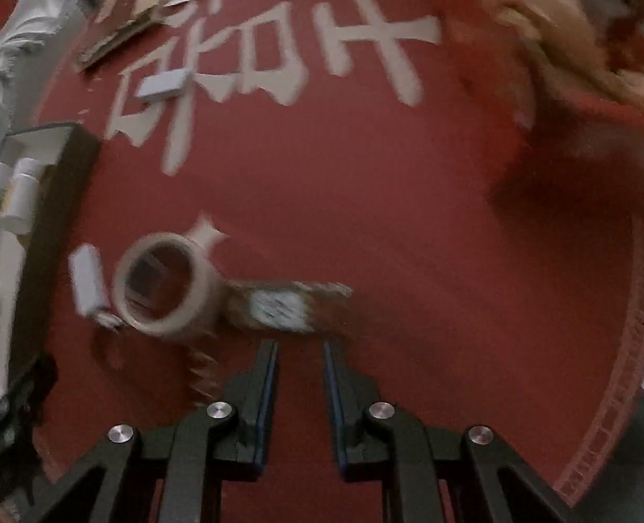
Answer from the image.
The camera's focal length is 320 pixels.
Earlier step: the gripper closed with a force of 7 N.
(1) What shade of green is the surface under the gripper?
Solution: It's red, not green.
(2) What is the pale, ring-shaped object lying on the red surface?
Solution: It is a roll of tape.
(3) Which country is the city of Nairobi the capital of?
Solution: Nairobi is the capital of Kenya.
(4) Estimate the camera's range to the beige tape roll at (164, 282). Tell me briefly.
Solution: 16.5 cm or so.
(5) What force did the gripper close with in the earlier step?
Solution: 7 N
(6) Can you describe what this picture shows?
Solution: A black two-fingered gripper is held over a red surface with large pale characters, a few small items scattered on it and an open box at the left.
